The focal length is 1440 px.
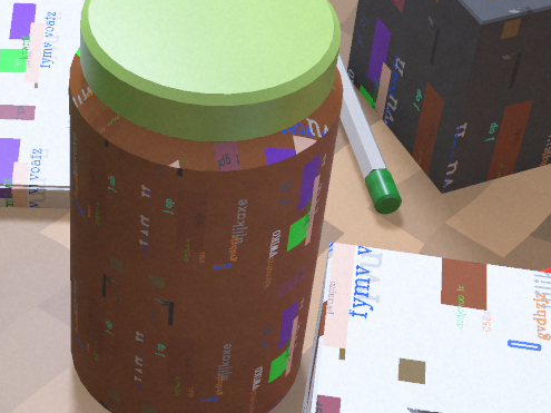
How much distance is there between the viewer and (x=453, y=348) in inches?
11.53

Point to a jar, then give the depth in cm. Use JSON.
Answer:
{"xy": [198, 185], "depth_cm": 34.9}

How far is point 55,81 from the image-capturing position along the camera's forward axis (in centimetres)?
52.3

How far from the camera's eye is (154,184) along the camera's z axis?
1.153 feet

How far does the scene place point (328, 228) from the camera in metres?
0.494

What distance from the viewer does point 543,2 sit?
1.547 feet

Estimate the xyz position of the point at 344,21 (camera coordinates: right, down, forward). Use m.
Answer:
(0.028, -0.075, 0.583)

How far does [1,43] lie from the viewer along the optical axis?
0.536 metres

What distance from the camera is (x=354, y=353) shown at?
0.289 metres

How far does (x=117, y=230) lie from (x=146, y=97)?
45 mm

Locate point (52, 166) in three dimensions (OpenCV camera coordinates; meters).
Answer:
(-0.076, -0.014, 0.489)

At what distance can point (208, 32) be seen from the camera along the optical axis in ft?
1.158

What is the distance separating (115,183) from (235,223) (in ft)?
0.104
